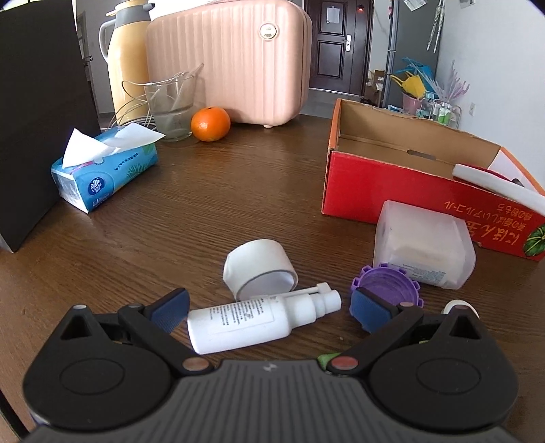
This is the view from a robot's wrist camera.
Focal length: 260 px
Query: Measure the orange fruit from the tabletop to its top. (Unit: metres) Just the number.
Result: 0.051
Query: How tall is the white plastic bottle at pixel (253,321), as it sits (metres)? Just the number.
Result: 0.028
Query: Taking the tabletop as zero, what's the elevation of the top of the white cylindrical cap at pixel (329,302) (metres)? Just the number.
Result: 0.022
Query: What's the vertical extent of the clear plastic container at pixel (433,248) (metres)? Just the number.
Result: 0.041
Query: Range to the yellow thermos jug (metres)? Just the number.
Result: 0.385
